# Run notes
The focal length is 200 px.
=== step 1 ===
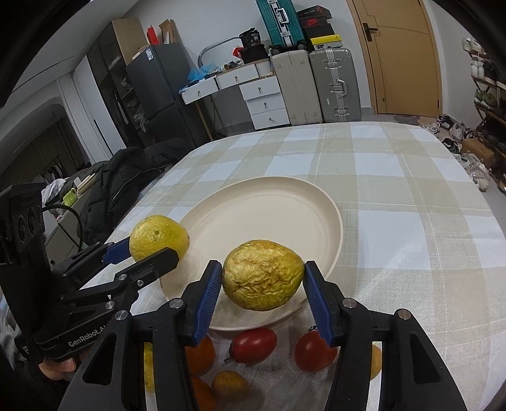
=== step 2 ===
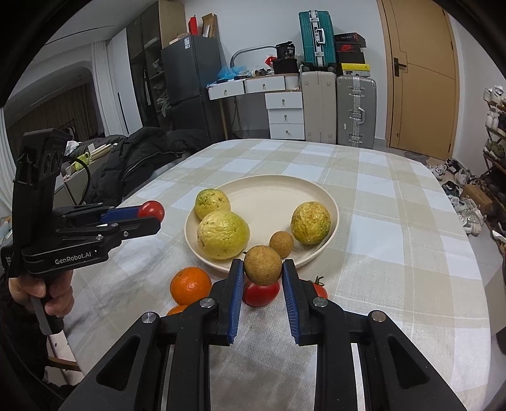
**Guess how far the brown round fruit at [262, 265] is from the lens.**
About 115 millimetres.

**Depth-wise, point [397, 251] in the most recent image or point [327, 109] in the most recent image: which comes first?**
Point [397, 251] in the most recent image.

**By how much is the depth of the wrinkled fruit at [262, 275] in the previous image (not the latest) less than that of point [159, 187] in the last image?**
333 millimetres.

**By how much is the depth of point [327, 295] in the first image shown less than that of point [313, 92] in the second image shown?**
1398 millimetres.

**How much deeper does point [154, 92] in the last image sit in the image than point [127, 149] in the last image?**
About 1420 millimetres.

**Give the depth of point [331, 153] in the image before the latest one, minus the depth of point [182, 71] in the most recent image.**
-1300 millimetres.

